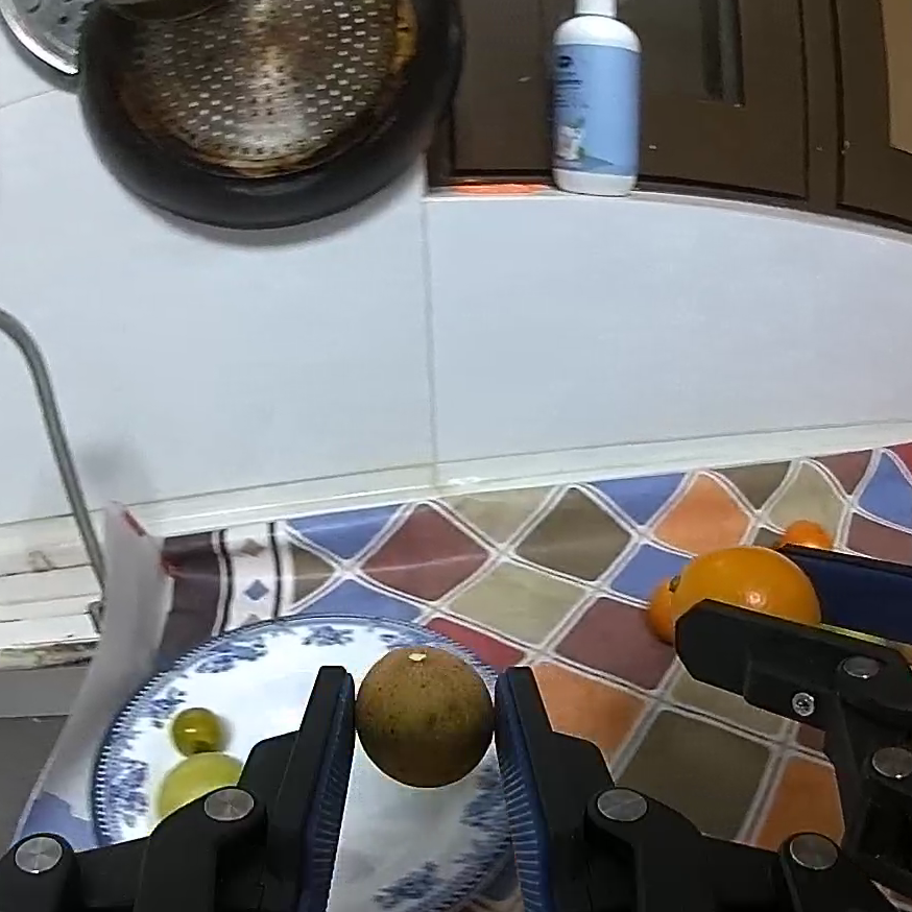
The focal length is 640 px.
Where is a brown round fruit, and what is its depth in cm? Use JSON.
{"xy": [425, 716], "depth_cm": 11.6}
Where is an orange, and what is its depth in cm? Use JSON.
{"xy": [744, 585], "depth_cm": 14.0}
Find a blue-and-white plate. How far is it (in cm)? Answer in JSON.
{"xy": [264, 648], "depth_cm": 37.2}
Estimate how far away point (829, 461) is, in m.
0.49
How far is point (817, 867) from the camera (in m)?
0.06
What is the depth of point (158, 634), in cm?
38.8
